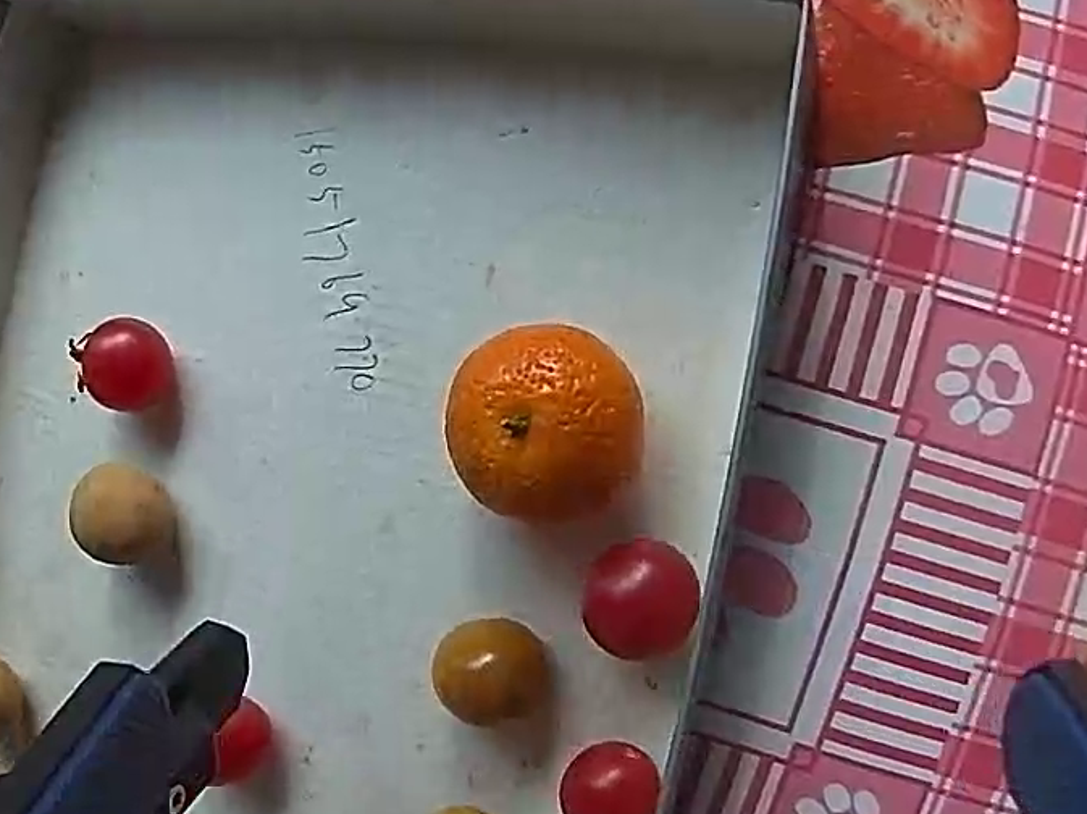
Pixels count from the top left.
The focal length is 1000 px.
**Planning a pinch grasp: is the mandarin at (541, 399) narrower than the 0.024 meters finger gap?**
no

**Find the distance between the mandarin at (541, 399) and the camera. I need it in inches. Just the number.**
6.7

